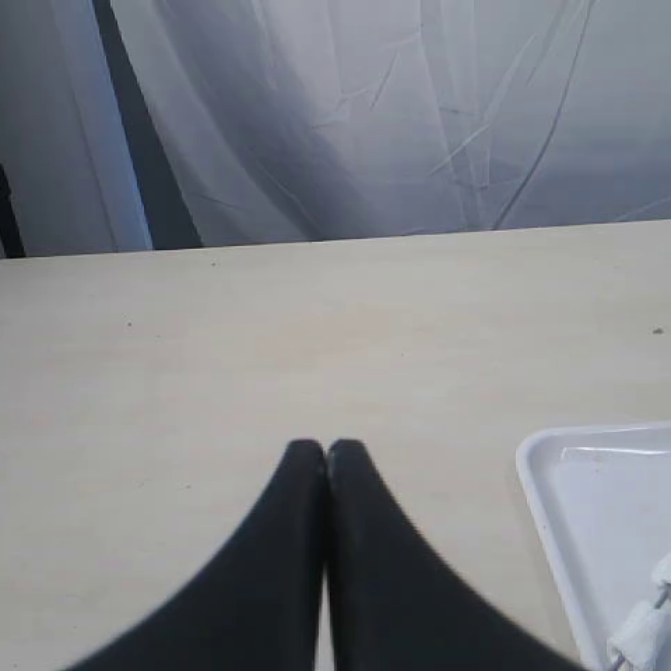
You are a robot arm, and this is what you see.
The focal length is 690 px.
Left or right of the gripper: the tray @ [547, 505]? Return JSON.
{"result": "right"}
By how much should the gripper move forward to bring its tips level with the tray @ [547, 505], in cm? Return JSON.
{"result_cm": 19.1}
